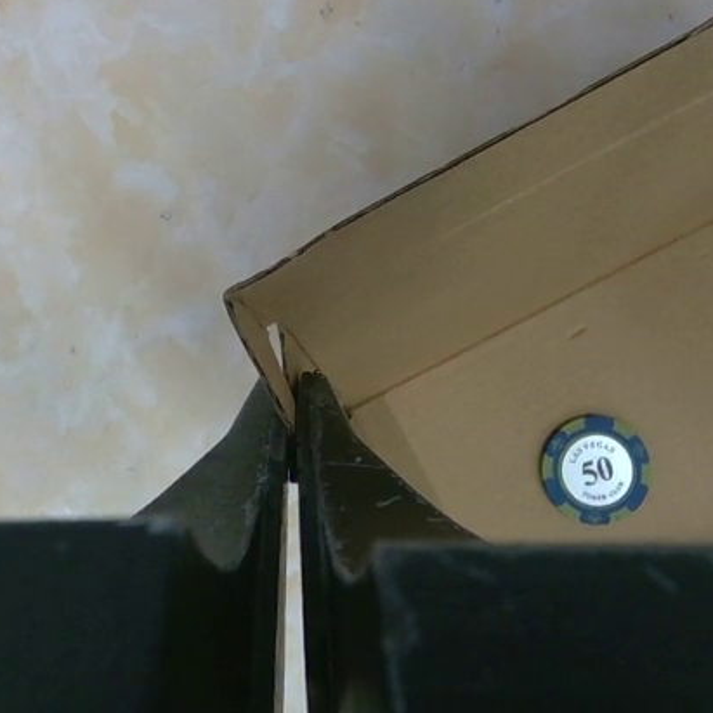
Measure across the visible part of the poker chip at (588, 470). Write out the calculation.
Physical span ≈ 4.0 cm
Edge pixels: (542, 470), (649, 470)
Span in pixels = 649 − 542 = 107 px
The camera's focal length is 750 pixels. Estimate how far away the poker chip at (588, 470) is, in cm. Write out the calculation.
Depth = focal length × physical span ÷ span in pixels = 750 × 4.0 ÷ 107 = 28.0 cm
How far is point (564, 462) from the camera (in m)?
0.279
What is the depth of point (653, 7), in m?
0.285
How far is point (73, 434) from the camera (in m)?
0.291
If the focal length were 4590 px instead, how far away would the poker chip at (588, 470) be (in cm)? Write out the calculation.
Depth = focal length × physical span ÷ span in pixels = 4590 × 4.0 ÷ 107 = 171.6 cm
